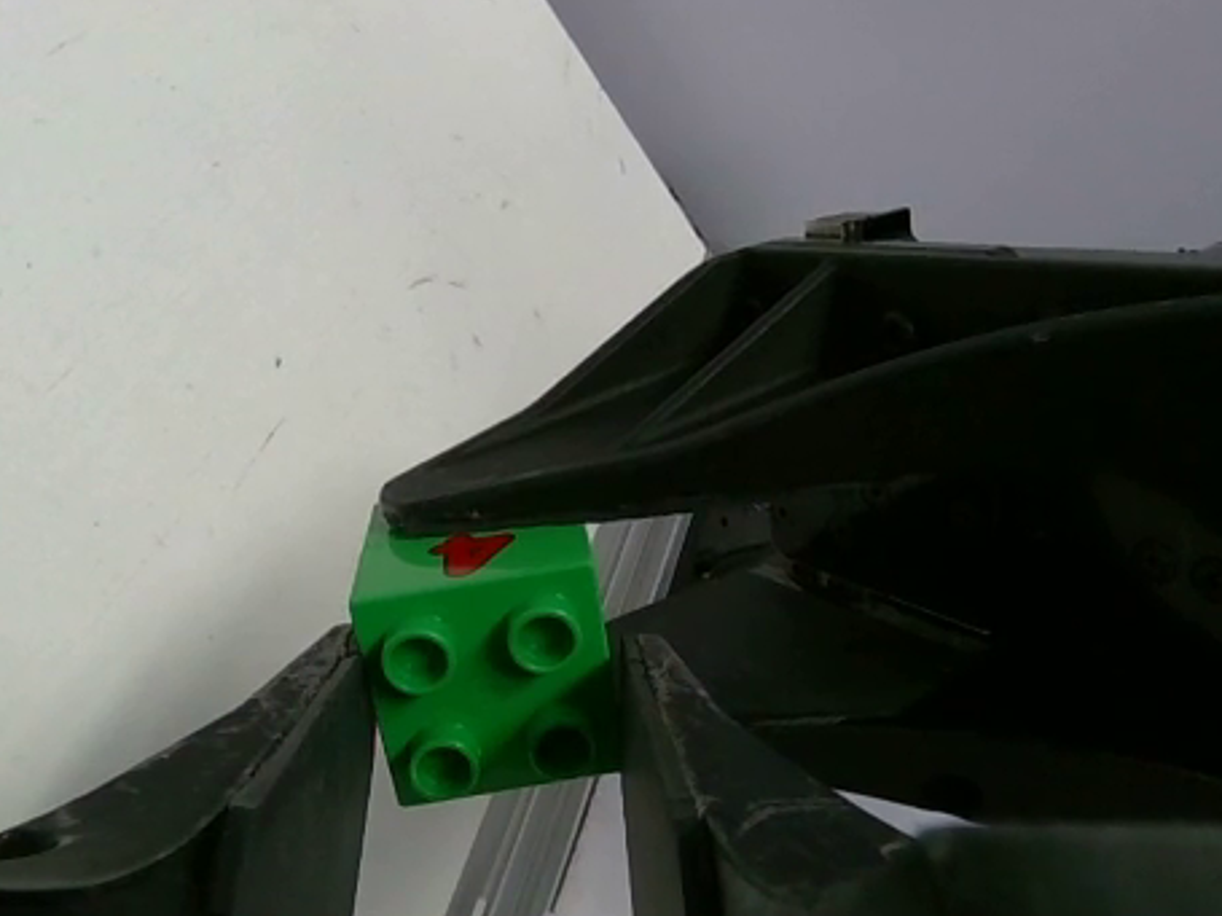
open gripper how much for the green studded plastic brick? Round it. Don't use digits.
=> Three centimetres.
